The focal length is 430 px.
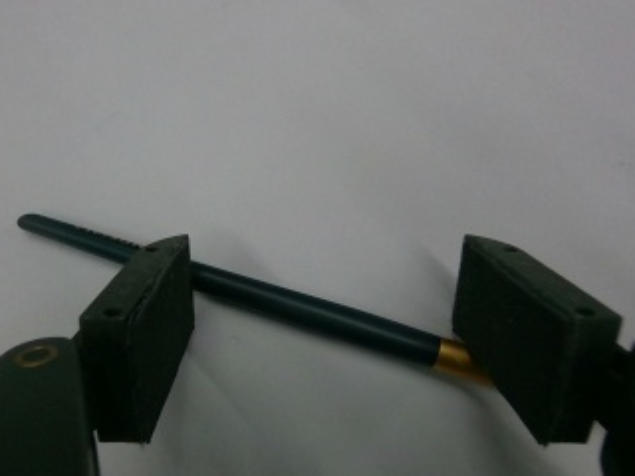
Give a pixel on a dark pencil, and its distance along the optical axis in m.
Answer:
[304,308], 0.101 m

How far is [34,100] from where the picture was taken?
4.98 inches

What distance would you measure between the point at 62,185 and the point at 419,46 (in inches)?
4.71

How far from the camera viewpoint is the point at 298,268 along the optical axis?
0.360ft

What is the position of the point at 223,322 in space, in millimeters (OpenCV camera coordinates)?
(-23, 20, 102)

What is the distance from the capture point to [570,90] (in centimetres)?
14.1

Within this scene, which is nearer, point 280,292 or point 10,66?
point 280,292

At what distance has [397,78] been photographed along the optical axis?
139mm

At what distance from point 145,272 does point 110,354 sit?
17 mm

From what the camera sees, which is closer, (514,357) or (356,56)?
(514,357)

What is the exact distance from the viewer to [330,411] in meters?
0.096

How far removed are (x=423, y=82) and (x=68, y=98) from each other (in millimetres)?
111

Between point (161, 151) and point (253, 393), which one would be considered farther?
point (161, 151)

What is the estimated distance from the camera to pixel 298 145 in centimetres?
12.5

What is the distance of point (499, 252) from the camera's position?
0.082 meters

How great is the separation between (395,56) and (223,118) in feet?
0.199

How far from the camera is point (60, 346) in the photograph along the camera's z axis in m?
0.059

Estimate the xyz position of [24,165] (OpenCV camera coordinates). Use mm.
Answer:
(-83, -21, 117)
